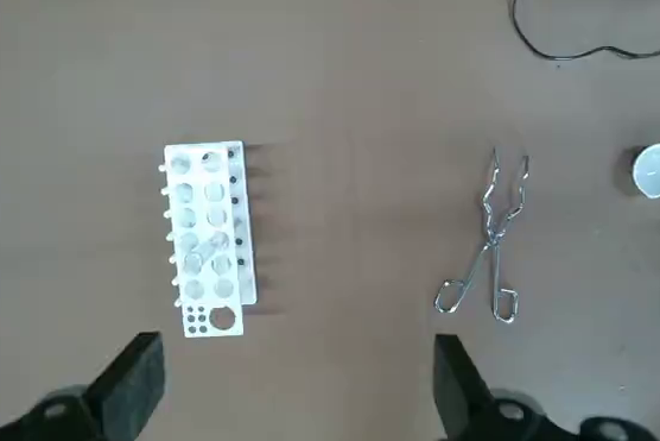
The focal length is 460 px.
Question: Give me a length estimate for the test-tube rack. Round it. Tell me briefly.
Answer: Roughly 22 cm at its longest.

Question: the depth at the test-tube rack? Round it. Tell me briefly.
Answer: I'd estimate 52 cm.

